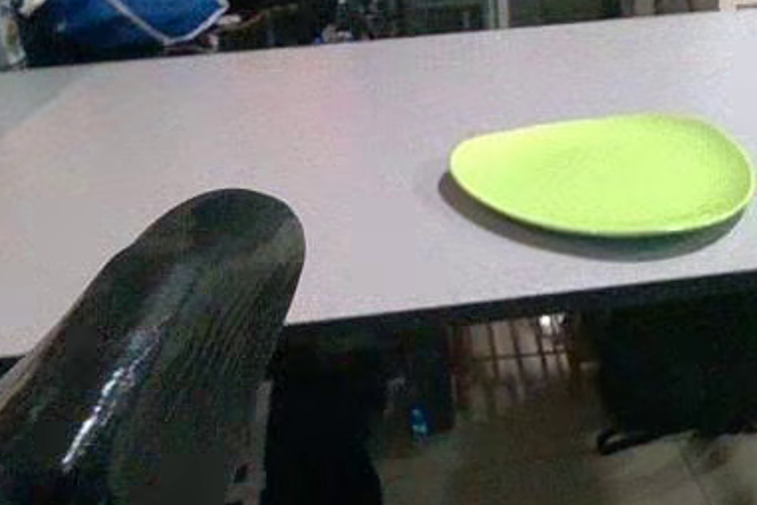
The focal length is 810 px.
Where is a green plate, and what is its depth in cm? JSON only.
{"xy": [606, 173], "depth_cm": 56.5}
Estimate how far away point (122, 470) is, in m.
0.061
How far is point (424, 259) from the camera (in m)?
0.477
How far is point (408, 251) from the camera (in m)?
0.486
